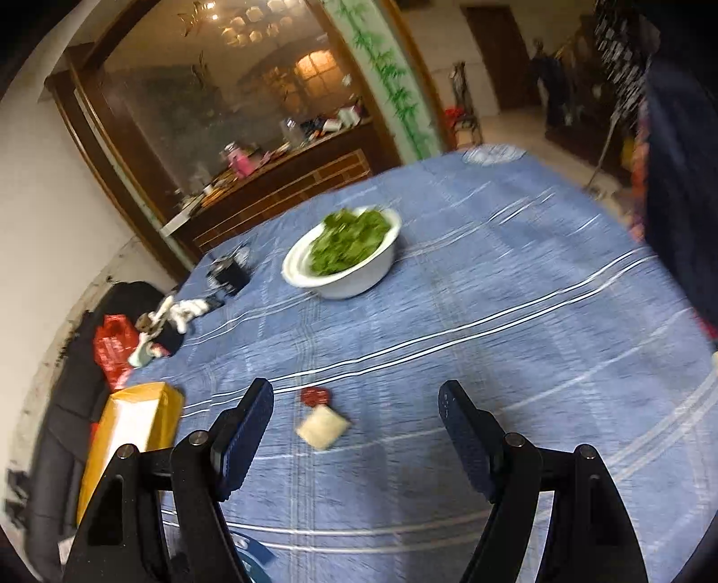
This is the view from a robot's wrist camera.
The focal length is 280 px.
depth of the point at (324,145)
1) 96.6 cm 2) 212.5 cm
1
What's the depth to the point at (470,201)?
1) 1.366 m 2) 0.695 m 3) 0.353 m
3
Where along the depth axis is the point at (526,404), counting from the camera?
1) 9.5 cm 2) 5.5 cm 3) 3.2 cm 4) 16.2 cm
4
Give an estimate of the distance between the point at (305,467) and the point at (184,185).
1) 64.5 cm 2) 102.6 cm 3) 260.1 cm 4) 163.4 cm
4
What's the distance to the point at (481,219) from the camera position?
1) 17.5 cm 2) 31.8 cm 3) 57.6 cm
2
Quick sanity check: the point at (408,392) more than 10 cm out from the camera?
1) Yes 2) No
1
